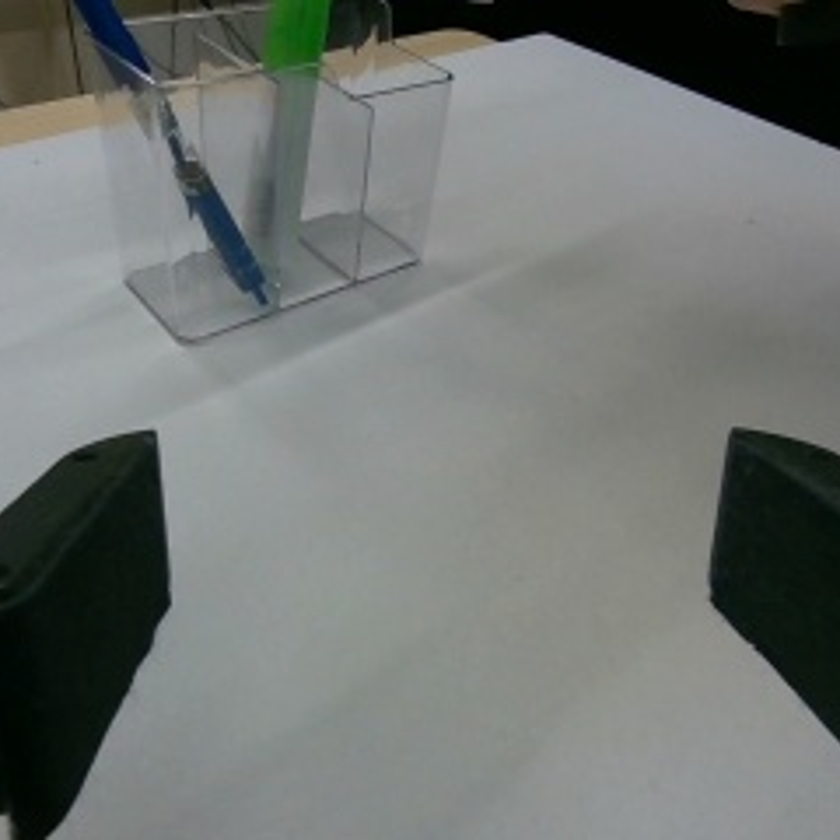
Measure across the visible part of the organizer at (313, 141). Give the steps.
True size ≈ 13.2 cm
Edge pixels: (113, 187), (439, 141)
Size in pixels = √((439 - 113)² + (187 - 141)²) = 329 px
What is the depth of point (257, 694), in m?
0.200
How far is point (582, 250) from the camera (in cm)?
38.7
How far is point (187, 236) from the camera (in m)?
0.270
